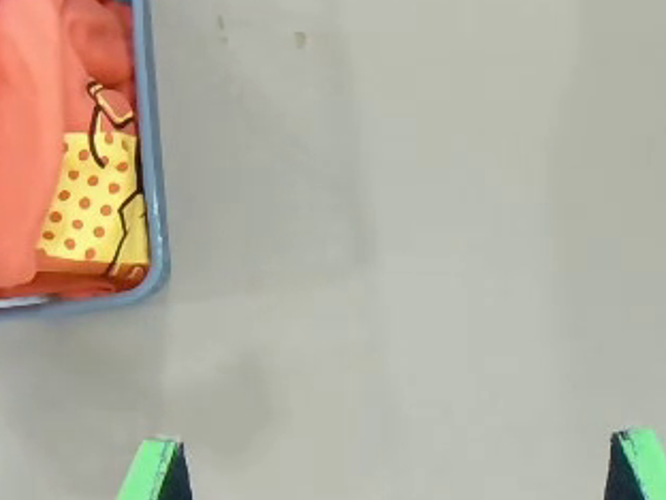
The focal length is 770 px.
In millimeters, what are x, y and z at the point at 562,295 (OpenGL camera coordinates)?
(164, -34, -536)

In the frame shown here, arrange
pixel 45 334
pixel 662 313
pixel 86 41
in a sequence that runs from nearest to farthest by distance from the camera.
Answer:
pixel 86 41 < pixel 45 334 < pixel 662 313

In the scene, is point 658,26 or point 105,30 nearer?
point 105,30

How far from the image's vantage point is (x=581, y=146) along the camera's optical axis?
548 mm

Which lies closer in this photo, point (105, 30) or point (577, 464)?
point (105, 30)

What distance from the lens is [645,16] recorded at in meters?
0.56

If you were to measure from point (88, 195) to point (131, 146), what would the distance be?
3.6cm

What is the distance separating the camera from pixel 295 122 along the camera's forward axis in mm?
530

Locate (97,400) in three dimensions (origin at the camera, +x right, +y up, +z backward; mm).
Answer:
(-160, -103, -501)

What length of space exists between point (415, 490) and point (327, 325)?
130mm

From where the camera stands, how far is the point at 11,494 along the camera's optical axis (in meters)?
0.49

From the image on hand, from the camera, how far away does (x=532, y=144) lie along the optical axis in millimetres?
544

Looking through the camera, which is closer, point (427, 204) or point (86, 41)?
point (86, 41)

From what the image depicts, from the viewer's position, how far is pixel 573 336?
53.5 cm

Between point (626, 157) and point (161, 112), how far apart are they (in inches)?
13.55

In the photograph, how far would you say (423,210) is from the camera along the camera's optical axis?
1.749ft

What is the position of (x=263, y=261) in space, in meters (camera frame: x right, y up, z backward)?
(-0.047, -0.008, -0.520)

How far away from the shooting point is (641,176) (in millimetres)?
551

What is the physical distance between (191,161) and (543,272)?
26.0 centimetres

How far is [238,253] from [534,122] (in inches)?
9.21

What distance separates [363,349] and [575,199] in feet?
0.62

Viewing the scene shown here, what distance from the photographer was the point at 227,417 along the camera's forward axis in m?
0.51

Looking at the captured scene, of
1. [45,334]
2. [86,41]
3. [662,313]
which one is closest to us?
[86,41]
